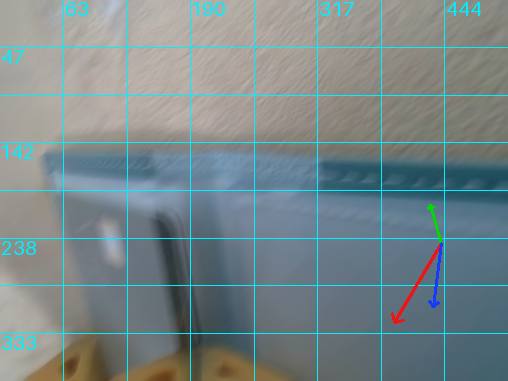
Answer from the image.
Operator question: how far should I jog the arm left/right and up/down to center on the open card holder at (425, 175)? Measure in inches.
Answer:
right 1.2; up 2.0
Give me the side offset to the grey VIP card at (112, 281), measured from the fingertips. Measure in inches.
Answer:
left 0.9
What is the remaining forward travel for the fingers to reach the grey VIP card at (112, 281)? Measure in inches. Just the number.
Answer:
1.0
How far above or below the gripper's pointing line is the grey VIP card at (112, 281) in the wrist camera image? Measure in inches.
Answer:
up 0.2
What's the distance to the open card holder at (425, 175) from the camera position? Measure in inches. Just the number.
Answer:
2.3
